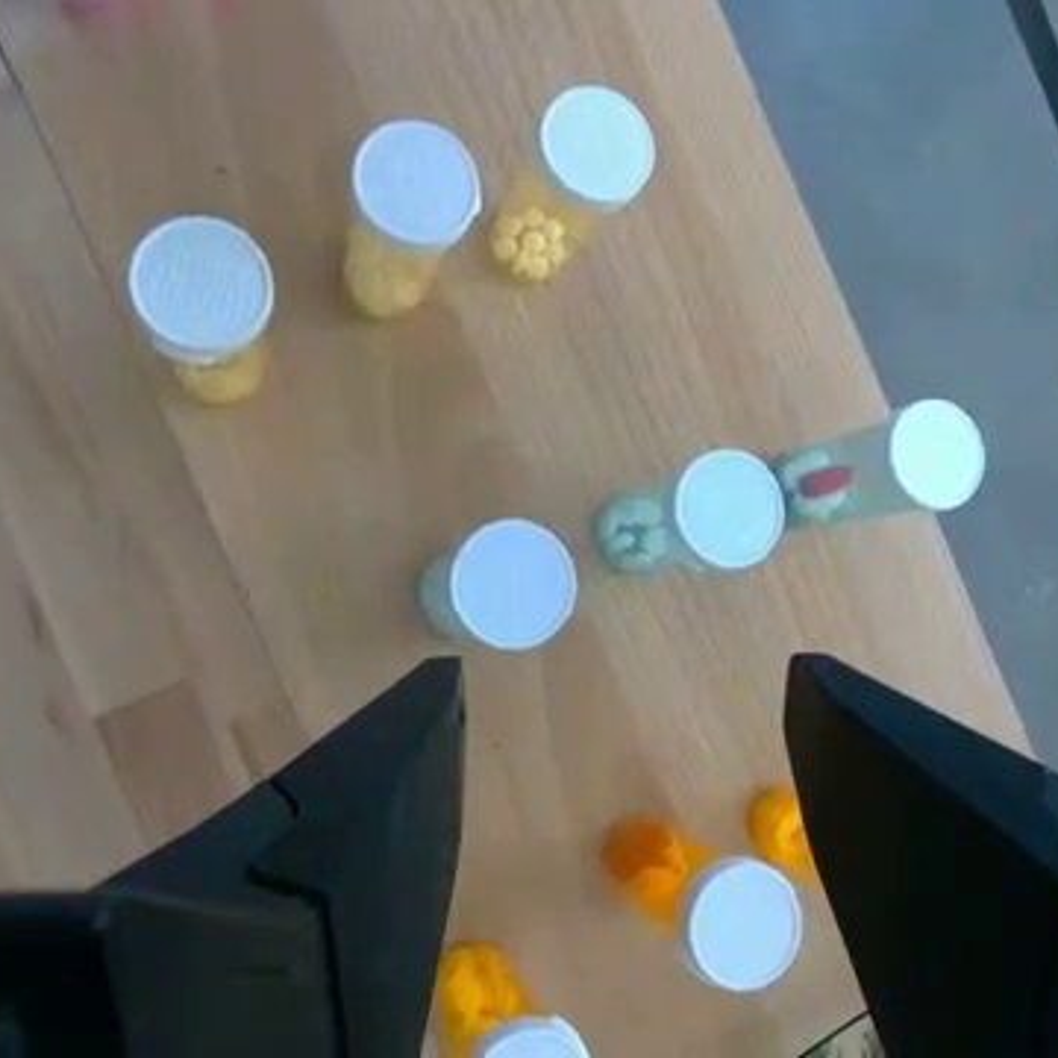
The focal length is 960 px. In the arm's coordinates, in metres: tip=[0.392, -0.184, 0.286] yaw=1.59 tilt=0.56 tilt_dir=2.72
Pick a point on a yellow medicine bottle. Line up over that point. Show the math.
Yellow medicine bottle: at (586, 177)
Spot straight below the gripper: (447, 677)
Gap right in the picture: about 0.016 m
Gap up in the picture: about 0.106 m
Picture right, in the arm's axes = (cos(yaw), sin(yaw)) = (cos(1.59), sin(1.59)) = (-0.019, 1.000)
Picture up, in the arm's axes = (-sin(yaw), cos(yaw)) = (-1.000, -0.019)
Move = gap right * picture right + gap up * picture up = 0.016 * (-0.019, 1.000) + 0.106 * (-1.000, -0.019) = (-0.106, 0.014) m
Target = tip + move = (0.392, -0.184) + (-0.106, 0.014) = (0.286, -0.170) m
Distance to move = sqrt((-0.106)^2 + 0.014^2) = 0.107 m
Already lined up (within 0.02 m)? 0.107 >= 0.02, so no
